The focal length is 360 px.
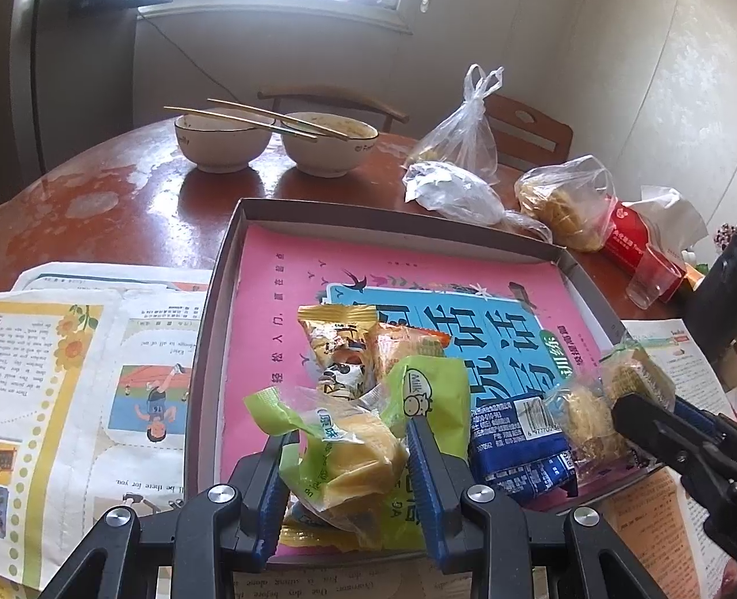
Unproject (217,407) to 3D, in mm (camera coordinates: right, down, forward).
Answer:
(-69, 49, 148)

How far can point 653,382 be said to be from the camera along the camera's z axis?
0.380ft

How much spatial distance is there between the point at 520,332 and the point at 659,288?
308 millimetres

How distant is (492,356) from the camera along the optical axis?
0.724 ft

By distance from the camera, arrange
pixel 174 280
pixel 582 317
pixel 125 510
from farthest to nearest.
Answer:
1. pixel 582 317
2. pixel 174 280
3. pixel 125 510

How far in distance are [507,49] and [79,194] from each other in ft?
4.65

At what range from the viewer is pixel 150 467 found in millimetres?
127

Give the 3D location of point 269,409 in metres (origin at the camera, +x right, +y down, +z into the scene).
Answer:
(-0.029, 0.032, 0.097)

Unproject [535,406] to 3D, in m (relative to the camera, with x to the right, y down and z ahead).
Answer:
(0.086, 0.053, 0.162)

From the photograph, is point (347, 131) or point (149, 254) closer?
point (149, 254)

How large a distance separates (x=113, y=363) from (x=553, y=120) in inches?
54.93

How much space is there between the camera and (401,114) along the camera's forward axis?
3.469 ft

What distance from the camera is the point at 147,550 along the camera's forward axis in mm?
54

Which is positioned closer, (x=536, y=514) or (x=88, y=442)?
(x=536, y=514)

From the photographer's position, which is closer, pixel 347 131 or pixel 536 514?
pixel 536 514

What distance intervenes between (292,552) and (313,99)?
4.085 feet

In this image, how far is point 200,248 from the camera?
0.25 metres

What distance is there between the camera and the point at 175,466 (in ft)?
0.43

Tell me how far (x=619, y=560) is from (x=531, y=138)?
4.577 feet

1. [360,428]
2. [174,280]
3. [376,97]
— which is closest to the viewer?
[360,428]

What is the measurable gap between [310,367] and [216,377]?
50 millimetres

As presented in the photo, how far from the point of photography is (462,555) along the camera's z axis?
2.33 inches

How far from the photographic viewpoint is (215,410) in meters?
0.14
